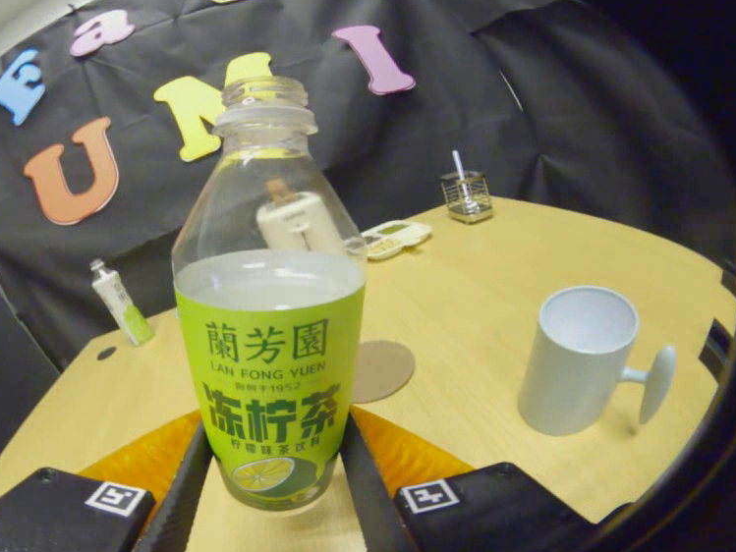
1. Say how much deeper the flat white box at pixel (x=394, y=239) sits than the spot at pixel (x=313, y=397). Give it in mm.
554
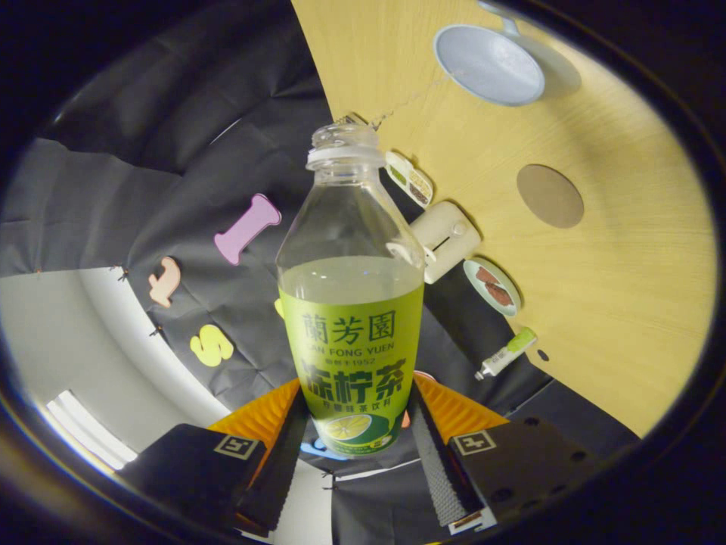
2. Say how much deeper the spot at pixel (x=426, y=202) sits than the round brown coaster at pixel (x=550, y=197). Give it in mm.
409
